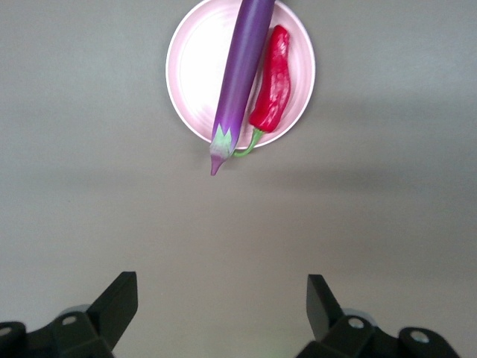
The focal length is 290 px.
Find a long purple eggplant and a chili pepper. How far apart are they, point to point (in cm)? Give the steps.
Long purple eggplant: pixel (254, 18), depth ≈ 33.2 cm
Chili pepper: pixel (273, 95), depth ≈ 36.9 cm
Gap across the image ≈ 8.2 cm
Depth gap = 36.9 - 33.2 = 3.7 cm
Distance = √(gap across the image² + depth gap²) = √(8.2² + 3.7²) = 9.0 cm
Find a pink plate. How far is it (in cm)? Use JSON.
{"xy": [197, 52], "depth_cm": 39.3}
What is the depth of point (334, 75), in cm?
39.8
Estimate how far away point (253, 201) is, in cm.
46.1
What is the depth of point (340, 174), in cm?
43.8
